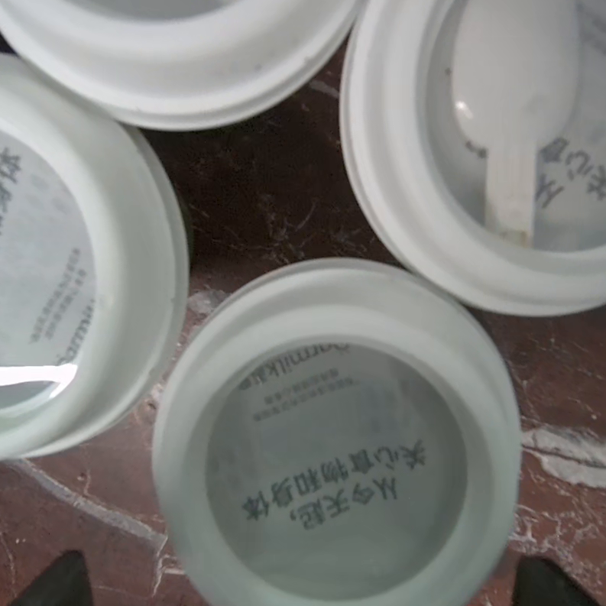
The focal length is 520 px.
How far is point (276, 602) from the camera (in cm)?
9.8
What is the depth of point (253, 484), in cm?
10.4
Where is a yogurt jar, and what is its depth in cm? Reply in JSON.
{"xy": [339, 424], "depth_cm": 10.3}
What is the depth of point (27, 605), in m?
0.080
